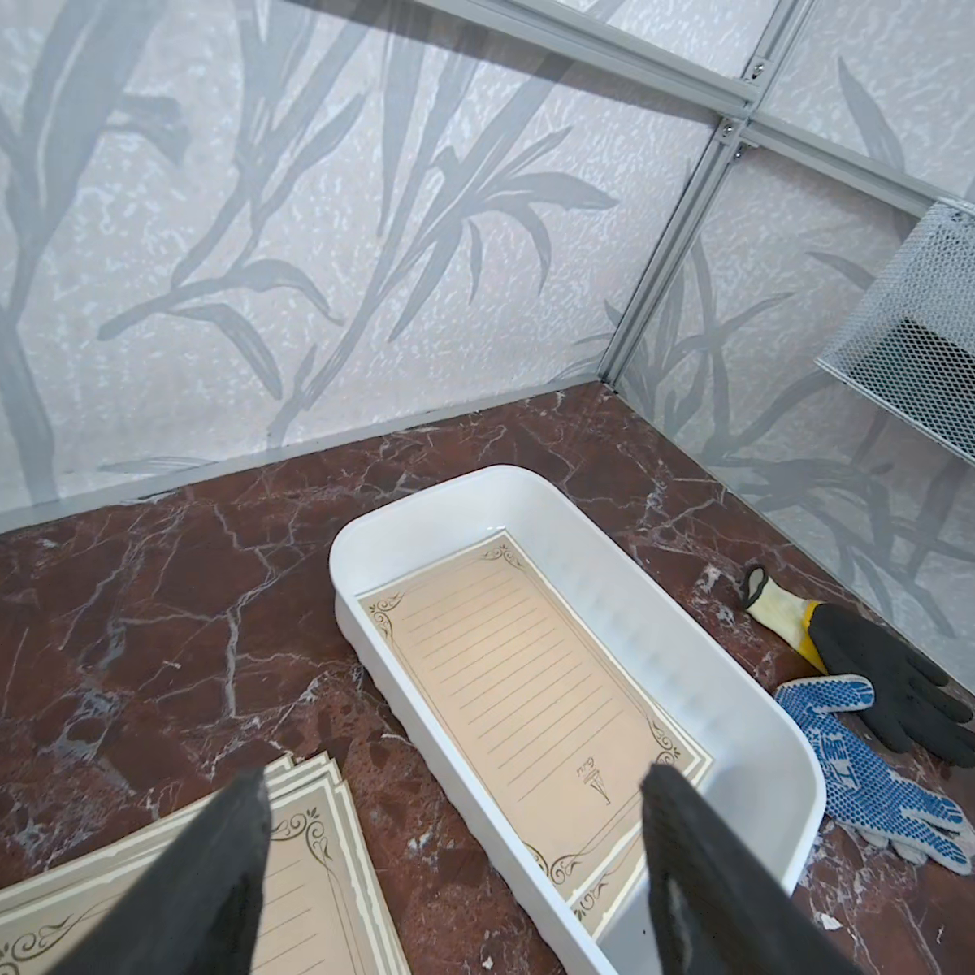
If the camera were level and pointing due north, would the white storage box at (764, 790) be toward the east or west?
=> East
If the camera swivels sideways, in which direction, left or right, does the white storage box at (764, 790) get centred before it is lost?
=> Right
